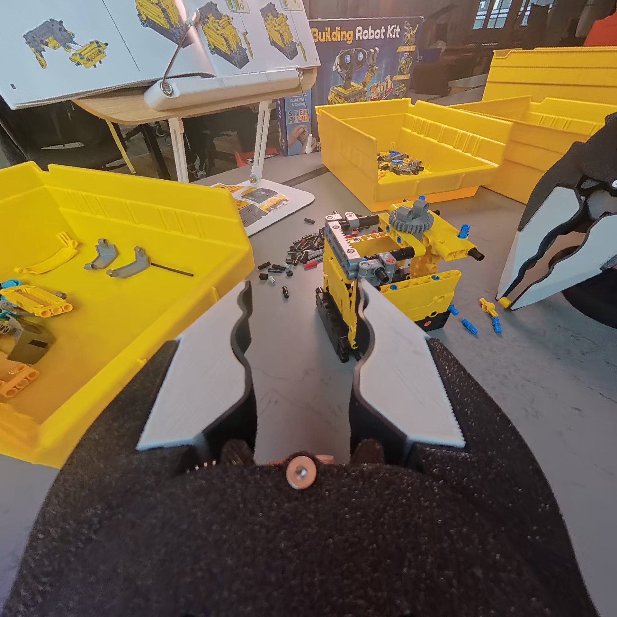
Q: camera to the spot at (194, 367) distance pls
Use meters. Number only.
A: 0.081
Q: How much greater is the camera distance to the spot at (505, 62) than to the spot at (334, 249)? Use meters. Number only.
A: 0.379
Q: Determine whether the spot at (335, 76) is positioned farther from the camera than the spot at (282, 355).
A: Yes.
Q: Could you figure out which of the spot at (582, 496) and the spot at (429, 199) is farther away?
A: spot at (429, 199)
Q: Find the real distance, not the image one, between the spot at (282, 355) and the spot at (335, 76). Use meters. Number only.
A: 0.638
